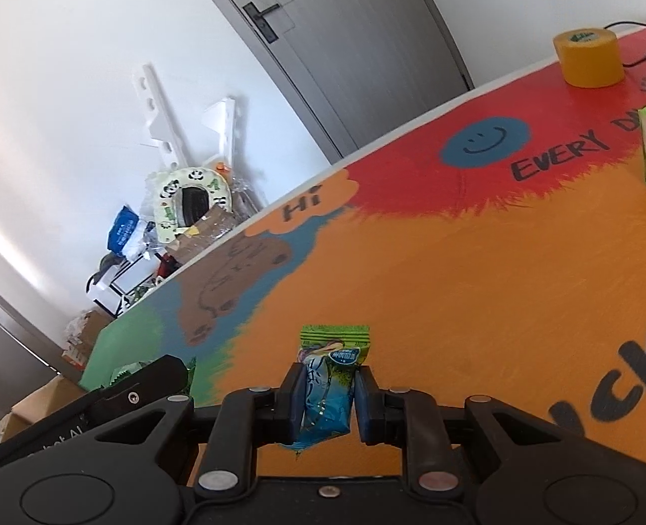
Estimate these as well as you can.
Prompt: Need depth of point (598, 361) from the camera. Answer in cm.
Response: 14.5 centimetres.

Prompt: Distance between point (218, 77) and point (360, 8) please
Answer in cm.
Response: 74.6 centimetres.

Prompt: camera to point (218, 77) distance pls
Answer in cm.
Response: 159.8 centimetres.

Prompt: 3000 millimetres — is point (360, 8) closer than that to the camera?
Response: Yes.

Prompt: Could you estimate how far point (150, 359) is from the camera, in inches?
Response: 15.8 inches.

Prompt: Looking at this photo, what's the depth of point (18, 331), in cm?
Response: 208.4 centimetres.

